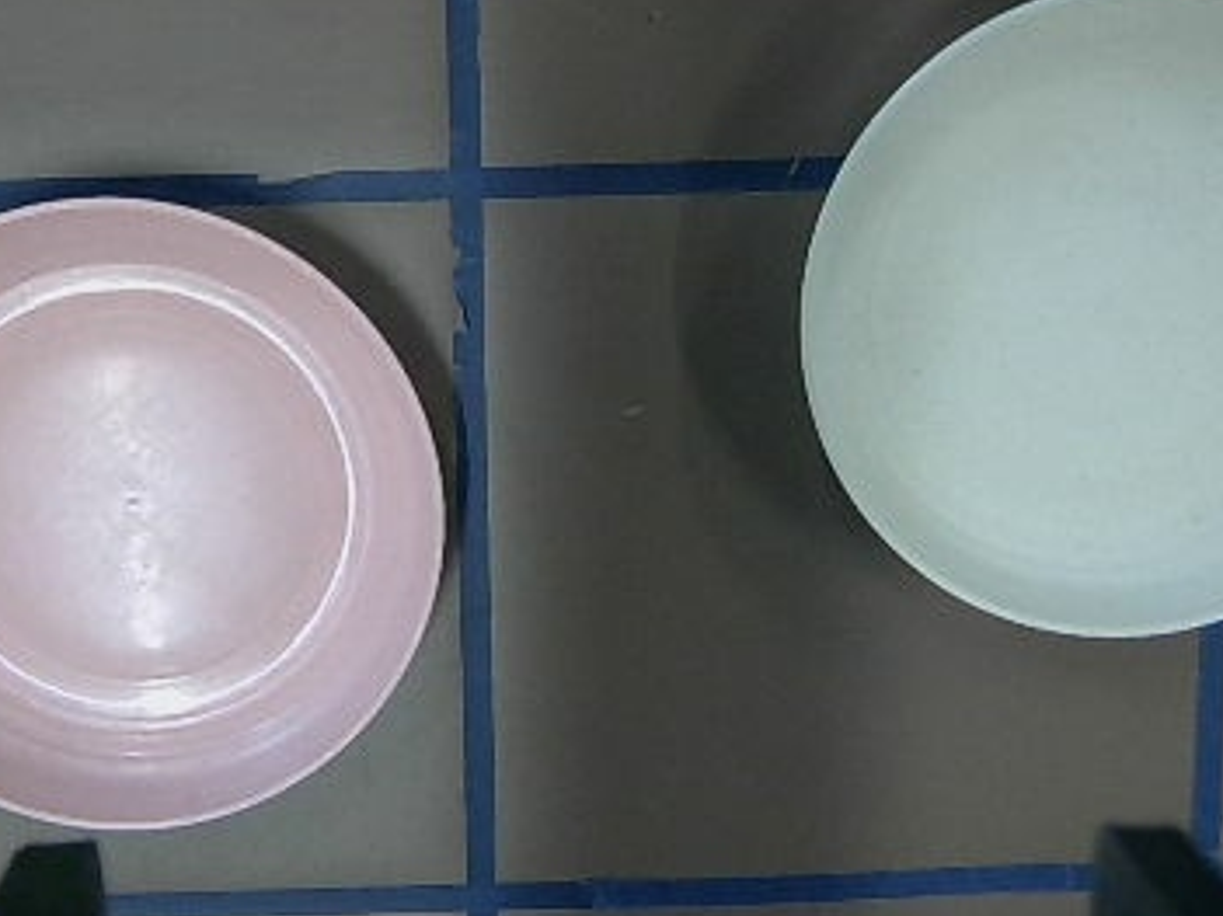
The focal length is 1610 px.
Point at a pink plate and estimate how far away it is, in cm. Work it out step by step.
Position in the image: (116, 496)
Opposite edges: (114, 200), (114, 827)
Size in the image = 827 - 200 = 627 px
True size ≈ 20.7 cm
Depth = focal length · true size / size in the image = 1610 · 20.7 / 627 = 53.2 cm
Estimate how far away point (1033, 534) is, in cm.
51.4
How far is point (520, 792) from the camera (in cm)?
53.4
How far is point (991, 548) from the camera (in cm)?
51.2
